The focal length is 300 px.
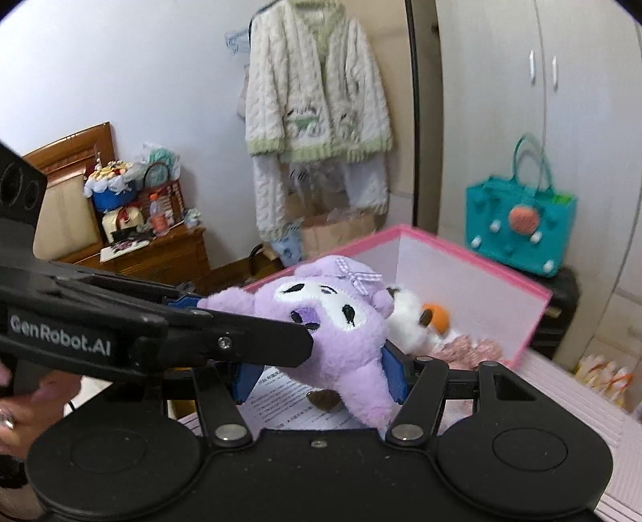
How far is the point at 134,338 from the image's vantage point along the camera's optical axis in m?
0.067

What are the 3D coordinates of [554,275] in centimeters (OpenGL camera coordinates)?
(65.5, 1.0, -64.1)

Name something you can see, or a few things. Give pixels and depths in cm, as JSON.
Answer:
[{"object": "box", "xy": [462, 281], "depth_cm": 31.1}, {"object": "striped bed cover", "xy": [562, 394], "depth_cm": 23.9}, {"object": "teal bag", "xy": [518, 229], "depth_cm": 62.5}, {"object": "cardigan", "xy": [313, 92], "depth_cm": 87.7}, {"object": "checked bow", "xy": [357, 275], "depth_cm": 18.2}, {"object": "cluttered wooden nightstand", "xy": [161, 253], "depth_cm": 108.8}]

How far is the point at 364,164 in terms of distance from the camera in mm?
1180

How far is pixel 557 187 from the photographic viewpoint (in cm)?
64.7

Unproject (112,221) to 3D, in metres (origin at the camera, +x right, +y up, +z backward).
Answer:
(-0.876, 0.248, -1.036)

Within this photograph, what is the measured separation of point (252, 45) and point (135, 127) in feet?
2.358

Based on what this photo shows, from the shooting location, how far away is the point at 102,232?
108.4 centimetres

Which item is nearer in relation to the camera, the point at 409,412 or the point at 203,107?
the point at 409,412

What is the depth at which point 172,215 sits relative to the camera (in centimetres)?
115.3

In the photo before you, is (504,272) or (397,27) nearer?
(504,272)

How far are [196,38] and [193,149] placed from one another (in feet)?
1.978

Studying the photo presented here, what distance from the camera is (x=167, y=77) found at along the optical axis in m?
1.054

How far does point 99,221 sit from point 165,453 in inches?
56.23

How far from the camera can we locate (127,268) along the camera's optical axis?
1020 millimetres

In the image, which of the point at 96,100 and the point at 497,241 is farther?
the point at 96,100

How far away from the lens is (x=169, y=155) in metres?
1.176

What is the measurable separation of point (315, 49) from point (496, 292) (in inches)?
39.23
